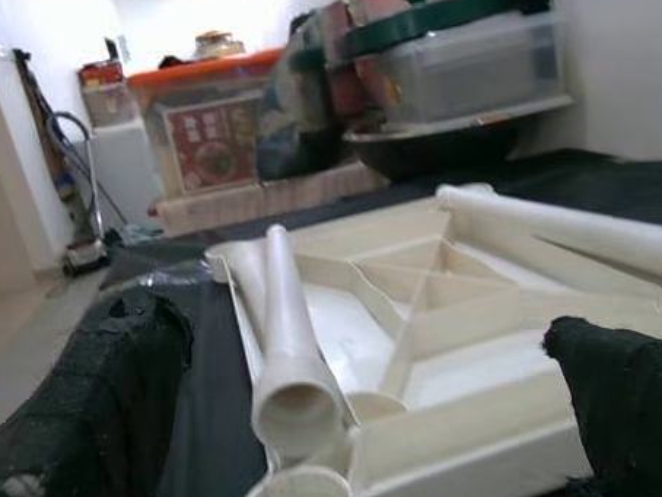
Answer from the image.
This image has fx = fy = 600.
- What distance separates the surface at x=382, y=73 from the camera? Roughly is fine.
- 116 centimetres
- What distance separates the surface at x=559, y=37 from the camera? Roughly is fine.
- 100 centimetres
- What distance separates the surface at x=235, y=370 from the camera? Roughly is fine.
- 51 centimetres
- What distance separates the surface at x=467, y=114 from the camera? Roughly is fine.
- 103 centimetres
- What distance separates the surface at x=546, y=45 from the camera? Roughly is fine.
- 101 centimetres
- What distance separates the surface at x=285, y=334 from the camera? Roughly is fine.
- 41 centimetres
- The surface at x=467, y=114 to the surface at x=559, y=37, how far? Roughly is fine.
- 20 centimetres
